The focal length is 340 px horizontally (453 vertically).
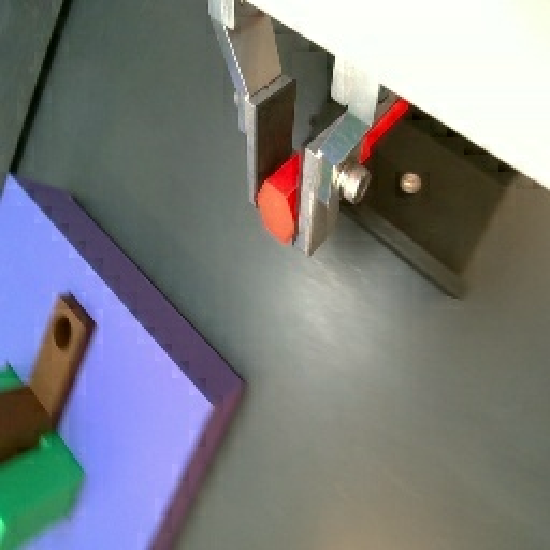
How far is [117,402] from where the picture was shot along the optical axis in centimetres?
23.5

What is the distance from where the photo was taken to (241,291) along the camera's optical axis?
0.262 metres

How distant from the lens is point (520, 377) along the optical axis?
19.8cm

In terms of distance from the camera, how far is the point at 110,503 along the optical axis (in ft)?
0.774

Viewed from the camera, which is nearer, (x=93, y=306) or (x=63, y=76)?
(x=93, y=306)

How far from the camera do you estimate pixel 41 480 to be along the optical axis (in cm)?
22.4

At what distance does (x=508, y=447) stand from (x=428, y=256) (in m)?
0.108

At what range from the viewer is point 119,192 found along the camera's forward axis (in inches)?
12.03

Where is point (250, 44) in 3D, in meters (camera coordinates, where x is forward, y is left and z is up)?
(0.121, 0.007, 0.063)

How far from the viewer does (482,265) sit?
205 millimetres

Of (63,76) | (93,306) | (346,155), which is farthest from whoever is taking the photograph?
(63,76)

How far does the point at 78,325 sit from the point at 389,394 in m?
0.218

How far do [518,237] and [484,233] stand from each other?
0.018 m

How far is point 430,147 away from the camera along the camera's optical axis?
0.210 meters

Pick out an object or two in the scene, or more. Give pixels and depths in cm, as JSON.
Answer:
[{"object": "fixture", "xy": [441, 211], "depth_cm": 20.7}]

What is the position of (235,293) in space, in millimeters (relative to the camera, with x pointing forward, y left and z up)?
(264, 26, -9)

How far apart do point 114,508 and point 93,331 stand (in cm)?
9.4
